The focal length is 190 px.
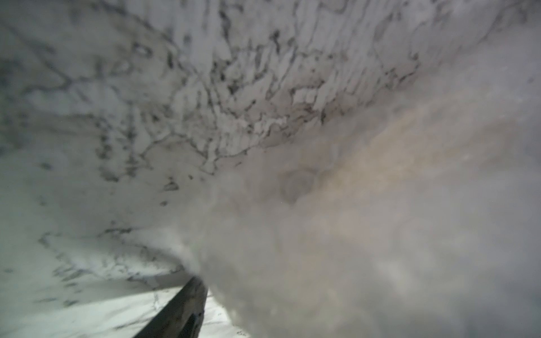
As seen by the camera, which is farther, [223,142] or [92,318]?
[92,318]

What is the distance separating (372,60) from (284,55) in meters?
0.032

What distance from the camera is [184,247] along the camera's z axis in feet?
0.253

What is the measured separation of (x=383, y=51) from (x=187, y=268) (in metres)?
0.111

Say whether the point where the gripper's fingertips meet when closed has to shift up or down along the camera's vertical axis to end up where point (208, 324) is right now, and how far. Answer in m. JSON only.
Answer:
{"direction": "down", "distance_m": 0.041}

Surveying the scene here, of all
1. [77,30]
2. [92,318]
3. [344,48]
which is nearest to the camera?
[77,30]

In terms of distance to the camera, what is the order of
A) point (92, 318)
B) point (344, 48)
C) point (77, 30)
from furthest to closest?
1. point (92, 318)
2. point (344, 48)
3. point (77, 30)

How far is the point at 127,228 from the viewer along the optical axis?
0.064m

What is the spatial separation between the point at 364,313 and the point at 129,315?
4.12 inches

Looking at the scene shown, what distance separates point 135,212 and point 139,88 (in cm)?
3.8

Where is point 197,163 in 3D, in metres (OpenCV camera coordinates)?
(-0.025, -0.003, 0.061)

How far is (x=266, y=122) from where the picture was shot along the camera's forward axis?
0.203 feet

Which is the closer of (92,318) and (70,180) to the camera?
(70,180)

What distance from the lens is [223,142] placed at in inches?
2.38

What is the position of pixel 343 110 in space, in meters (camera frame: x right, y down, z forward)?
(0.025, -0.021, 0.070)

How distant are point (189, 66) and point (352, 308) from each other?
0.092m

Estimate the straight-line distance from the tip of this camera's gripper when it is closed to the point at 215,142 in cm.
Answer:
7.2

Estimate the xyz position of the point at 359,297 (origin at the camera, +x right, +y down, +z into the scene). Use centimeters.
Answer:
(3.5, 4.9, 7.9)

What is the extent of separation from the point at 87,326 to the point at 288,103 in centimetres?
12.2

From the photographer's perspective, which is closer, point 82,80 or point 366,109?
point 82,80

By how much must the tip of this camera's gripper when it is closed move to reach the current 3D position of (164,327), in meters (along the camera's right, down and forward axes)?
(-0.039, 0.000, -0.029)

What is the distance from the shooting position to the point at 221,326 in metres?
0.130

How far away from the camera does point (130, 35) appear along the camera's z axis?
4.0 centimetres

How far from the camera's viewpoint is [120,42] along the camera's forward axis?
0.040 m

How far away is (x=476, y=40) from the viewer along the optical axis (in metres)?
0.075

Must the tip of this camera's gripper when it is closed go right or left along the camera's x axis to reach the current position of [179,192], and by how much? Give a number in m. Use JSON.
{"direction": "left", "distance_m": 0.033}

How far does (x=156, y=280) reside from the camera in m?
0.083
